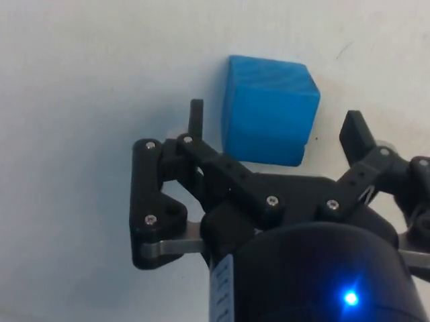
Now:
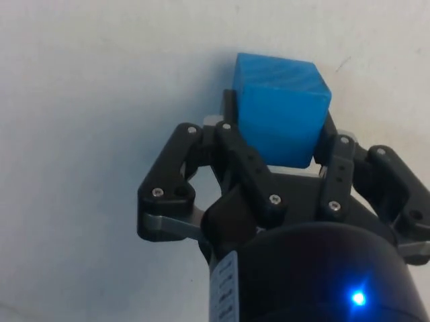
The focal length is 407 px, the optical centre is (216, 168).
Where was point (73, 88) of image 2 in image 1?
[46, 76]
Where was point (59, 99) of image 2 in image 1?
[31, 89]
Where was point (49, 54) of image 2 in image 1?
[17, 39]
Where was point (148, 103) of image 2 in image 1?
[129, 92]
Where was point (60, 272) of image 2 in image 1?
[43, 270]
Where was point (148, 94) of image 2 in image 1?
[128, 82]
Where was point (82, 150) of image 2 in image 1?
[60, 144]
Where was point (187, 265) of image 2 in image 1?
[176, 262]
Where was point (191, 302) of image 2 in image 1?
[181, 299]
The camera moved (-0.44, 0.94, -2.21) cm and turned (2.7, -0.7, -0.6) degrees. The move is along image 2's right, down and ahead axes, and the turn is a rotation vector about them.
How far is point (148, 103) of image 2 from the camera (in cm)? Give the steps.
Match in image 1: (129, 92)
Lens distortion: small
Without the rotation = (129, 92) rotated by (-2.7, 0.7, 0.6) degrees = (136, 111)
Disparity in x = 136 - 148 = -12 px
Pixels from centre = 136 - 216 = -80 px
Depth = (focal length * move right - pixels from centre * move ahead) / disparity = (407 * (-0.44) - (-80) * (-2.21)) / (-12) = (-179.08 - 176.8) / (-12) = -355.88 / (-12) = 29.7 cm
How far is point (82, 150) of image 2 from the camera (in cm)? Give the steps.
Match in image 1: (60, 144)
Lens distortion: small
Without the rotation = (60, 144) rotated by (-2.7, 0.7, 0.6) degrees = (66, 162)
Disparity in x = 66 - 82 = -16 px
Pixels from centre = 66 - 216 = -150 px
Depth = (focal length * move right - pixels from centre * move ahead) / disparity = (407 * (-0.44) - (-150) * (-2.21)) / (-16) = (-179.08 - 331.5) / (-16) = -510.58 / (-16) = 31.9 cm
